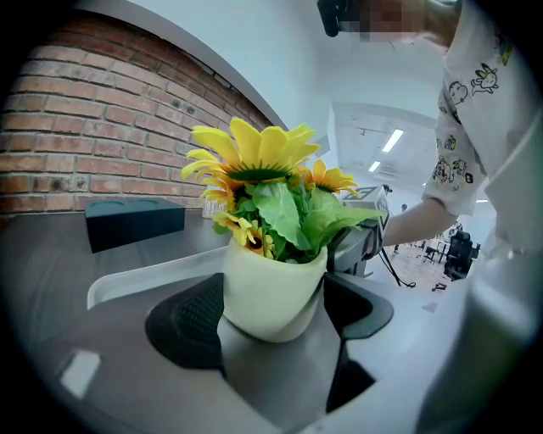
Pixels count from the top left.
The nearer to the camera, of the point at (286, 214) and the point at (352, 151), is the point at (286, 214).
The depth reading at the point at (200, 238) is 0.30 m.
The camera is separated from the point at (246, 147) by 0.06 m.
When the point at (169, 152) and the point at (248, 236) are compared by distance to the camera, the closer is the point at (248, 236).
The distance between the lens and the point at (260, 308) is 0.07 m.
